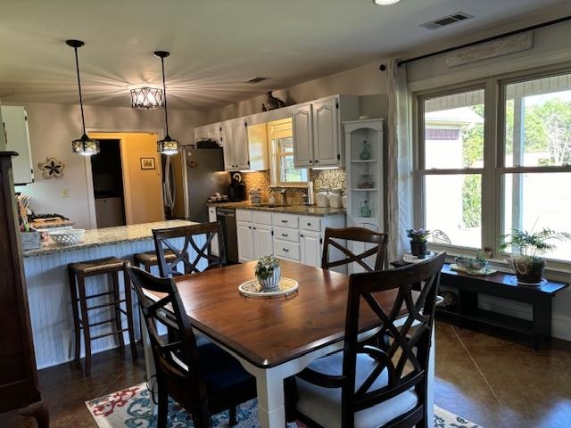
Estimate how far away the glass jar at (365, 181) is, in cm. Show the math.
Opposite edges: (357, 184), (374, 184)
Actual size ≈ 18.2 cm
Size in pixels = 374 - 357 = 17 px
Focal length ≈ 410 px
Distance from the camera = focal length × actual size / size in pixels = 410 × 18.2 / 17 = 438.9 cm
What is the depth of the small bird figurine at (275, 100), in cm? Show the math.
Opposite edges: (266, 104), (285, 104)
Actual size ≈ 26.3 cm
Size in pixels = 285 - 266 = 19 px
Distance from the camera = focal length × actual size / size in pixels = 410 × 26.3 / 19 = 567.5 cm
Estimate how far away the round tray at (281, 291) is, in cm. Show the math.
Opposite edges: (238, 290), (298, 286)
Actual size ≈ 30.5 cm
Size in pixels = √((298 - 238)² + (290 - 286)²) = 60 px
Distance from the camera = focal length × actual size / size in pixels = 410 × 30.5 / 60 = 208.4 cm
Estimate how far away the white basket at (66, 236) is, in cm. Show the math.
Opposite edges: (49, 237), (84, 234)
Actual size ≈ 26.7 cm
Size in pixels = √((84 - 49)² + (237 - 234)²) = 35 px
Distance from the camera = focal length × actual size / size in pixels = 410 × 26.7 / 35 = 312.8 cm
